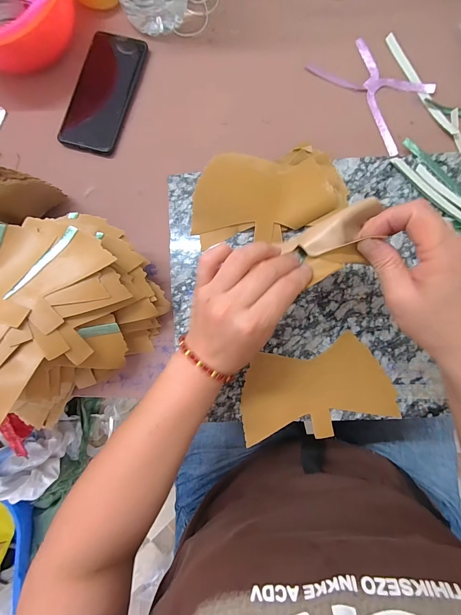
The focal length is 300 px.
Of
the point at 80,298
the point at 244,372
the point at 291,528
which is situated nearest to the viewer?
the point at 291,528

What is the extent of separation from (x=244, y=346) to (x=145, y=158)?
0.993 feet

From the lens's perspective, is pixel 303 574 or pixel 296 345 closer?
pixel 303 574

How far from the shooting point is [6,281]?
292 mm

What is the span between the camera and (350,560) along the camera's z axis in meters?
0.203

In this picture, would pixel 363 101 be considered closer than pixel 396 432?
Yes

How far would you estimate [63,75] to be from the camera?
40.9cm

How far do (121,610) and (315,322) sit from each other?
30.9 cm

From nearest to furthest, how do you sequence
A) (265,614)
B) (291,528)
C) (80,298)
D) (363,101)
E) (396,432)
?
(265,614)
(291,528)
(80,298)
(363,101)
(396,432)

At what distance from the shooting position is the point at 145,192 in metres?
0.398

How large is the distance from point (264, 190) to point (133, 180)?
0.579ft

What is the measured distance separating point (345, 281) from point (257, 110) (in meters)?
0.250

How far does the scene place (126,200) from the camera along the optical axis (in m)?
0.396

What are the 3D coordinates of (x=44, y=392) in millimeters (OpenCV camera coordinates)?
(-181, 83, 296)

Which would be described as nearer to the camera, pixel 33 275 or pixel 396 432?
pixel 33 275

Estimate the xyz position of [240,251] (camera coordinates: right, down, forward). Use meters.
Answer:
(0.007, -0.043, 0.230)

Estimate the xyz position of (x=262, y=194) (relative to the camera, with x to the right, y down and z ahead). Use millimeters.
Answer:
(36, -128, 347)

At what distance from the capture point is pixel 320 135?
37.5 cm

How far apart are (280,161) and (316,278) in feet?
0.560

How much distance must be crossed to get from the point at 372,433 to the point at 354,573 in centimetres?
29.3

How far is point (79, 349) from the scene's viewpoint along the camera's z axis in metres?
0.296

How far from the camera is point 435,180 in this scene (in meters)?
0.353

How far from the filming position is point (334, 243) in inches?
10.34
